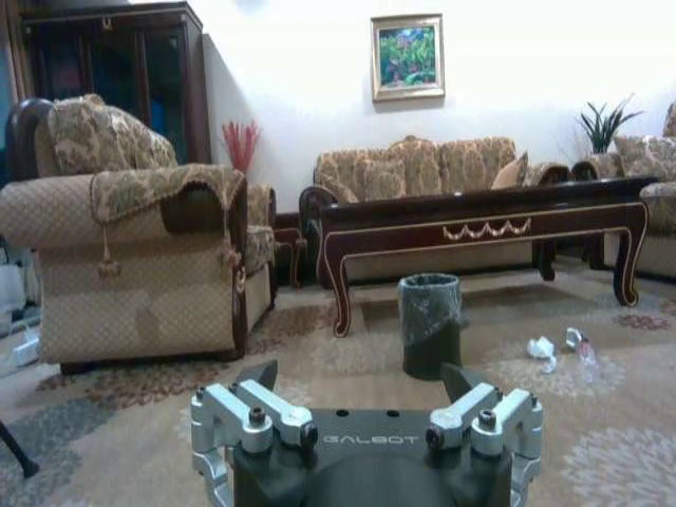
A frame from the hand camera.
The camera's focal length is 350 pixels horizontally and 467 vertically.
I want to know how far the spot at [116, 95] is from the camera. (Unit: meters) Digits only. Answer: 3.304
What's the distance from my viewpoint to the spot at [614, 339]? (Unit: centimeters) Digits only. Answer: 138.2
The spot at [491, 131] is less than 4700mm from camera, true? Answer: Yes.
